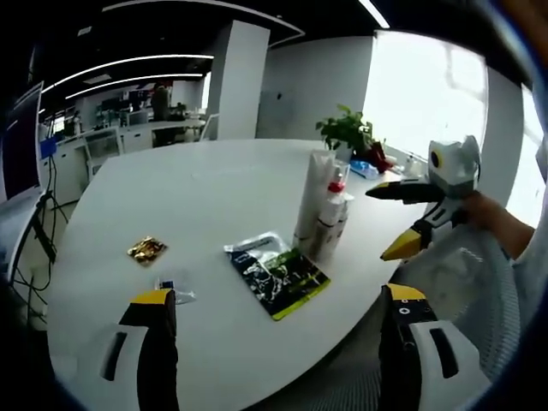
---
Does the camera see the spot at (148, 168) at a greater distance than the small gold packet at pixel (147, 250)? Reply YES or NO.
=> YES
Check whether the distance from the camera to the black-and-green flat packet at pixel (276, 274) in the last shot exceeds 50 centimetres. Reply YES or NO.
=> NO
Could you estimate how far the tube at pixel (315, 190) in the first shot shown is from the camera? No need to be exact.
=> Approximately 27 centimetres
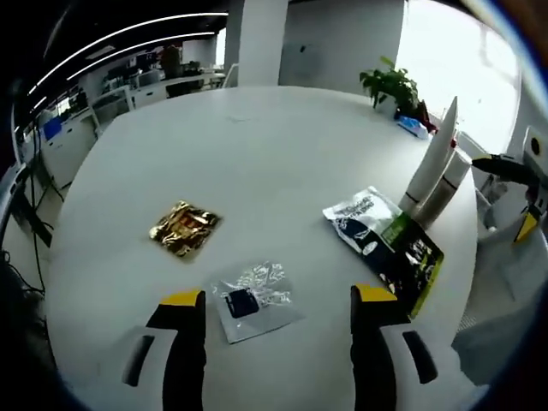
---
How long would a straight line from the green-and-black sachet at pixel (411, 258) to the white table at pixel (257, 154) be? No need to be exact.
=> Approximately 27 centimetres
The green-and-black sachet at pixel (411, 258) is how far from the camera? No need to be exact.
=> Approximately 16 centimetres
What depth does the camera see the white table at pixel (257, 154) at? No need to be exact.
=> Approximately 29 centimetres
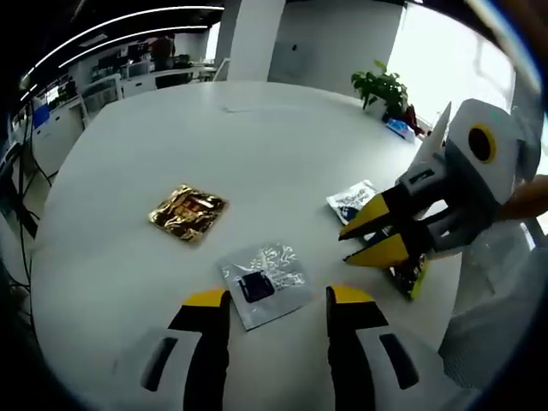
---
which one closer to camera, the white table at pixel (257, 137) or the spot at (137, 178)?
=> The spot at (137, 178)
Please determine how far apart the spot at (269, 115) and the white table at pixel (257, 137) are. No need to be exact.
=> Approximately 15 centimetres
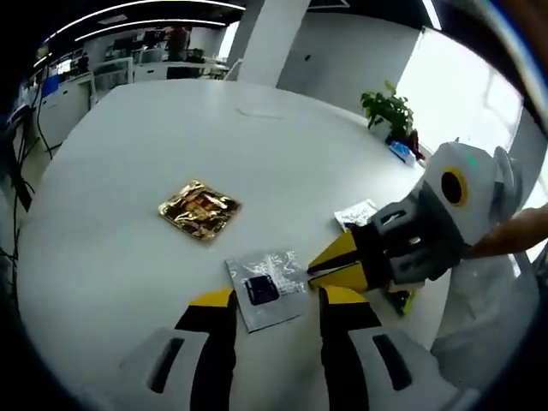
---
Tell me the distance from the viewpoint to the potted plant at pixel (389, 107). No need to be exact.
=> Approximately 76 centimetres
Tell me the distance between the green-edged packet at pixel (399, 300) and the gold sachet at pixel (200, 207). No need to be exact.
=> Approximately 25 centimetres
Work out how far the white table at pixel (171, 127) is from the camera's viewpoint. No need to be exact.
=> Approximately 27 centimetres
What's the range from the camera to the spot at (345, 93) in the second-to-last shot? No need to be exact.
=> Approximately 217 centimetres
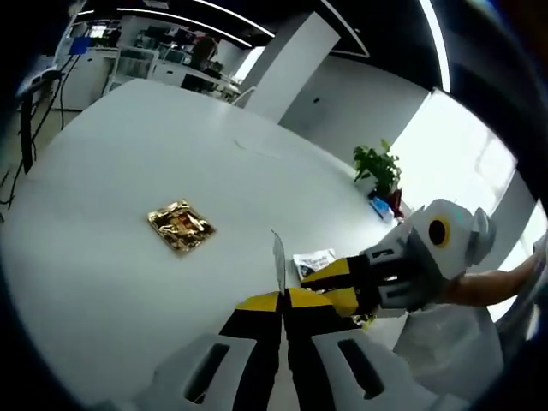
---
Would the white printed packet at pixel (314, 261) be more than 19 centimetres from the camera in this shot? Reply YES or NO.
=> YES
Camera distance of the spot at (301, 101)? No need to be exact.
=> Approximately 321 centimetres
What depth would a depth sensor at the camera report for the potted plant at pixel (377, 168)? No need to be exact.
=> Approximately 94 centimetres
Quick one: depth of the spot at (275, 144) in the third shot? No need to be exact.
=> Approximately 30 centimetres
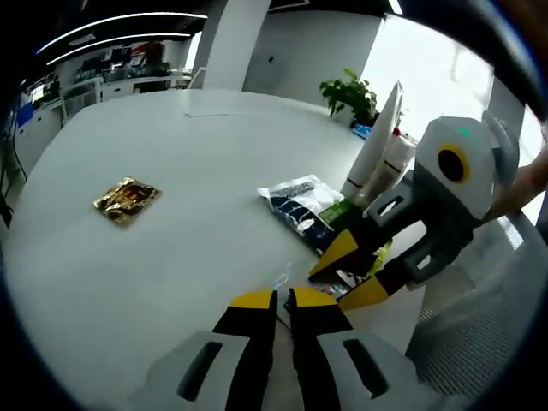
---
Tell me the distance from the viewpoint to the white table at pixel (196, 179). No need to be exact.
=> Approximately 20 centimetres
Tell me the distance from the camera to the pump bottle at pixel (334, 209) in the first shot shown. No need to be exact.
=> Approximately 27 centimetres
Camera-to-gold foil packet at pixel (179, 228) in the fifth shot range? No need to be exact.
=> Approximately 19 centimetres
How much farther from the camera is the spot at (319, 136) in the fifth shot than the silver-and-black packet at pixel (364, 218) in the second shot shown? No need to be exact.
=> 275 centimetres
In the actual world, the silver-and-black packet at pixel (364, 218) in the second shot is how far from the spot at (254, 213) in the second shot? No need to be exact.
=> Approximately 13 centimetres
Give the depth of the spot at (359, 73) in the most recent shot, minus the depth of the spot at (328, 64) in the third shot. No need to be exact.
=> -28 centimetres
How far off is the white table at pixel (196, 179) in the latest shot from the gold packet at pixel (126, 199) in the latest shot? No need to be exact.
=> Approximately 9 centimetres
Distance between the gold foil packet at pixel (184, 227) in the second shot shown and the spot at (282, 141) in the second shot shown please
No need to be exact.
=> Approximately 24 centimetres
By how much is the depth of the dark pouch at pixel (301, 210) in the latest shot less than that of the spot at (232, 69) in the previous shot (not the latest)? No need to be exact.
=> 436 centimetres
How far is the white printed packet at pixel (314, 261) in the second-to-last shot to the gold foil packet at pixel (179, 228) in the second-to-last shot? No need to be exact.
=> Approximately 20 centimetres
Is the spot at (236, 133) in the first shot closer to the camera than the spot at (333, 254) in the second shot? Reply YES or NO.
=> NO
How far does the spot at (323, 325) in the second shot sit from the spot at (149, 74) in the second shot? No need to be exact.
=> Approximately 371 centimetres
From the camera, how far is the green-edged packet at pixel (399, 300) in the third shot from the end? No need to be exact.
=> Approximately 15 centimetres
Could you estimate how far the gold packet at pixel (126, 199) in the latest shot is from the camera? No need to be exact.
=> Approximately 14 centimetres
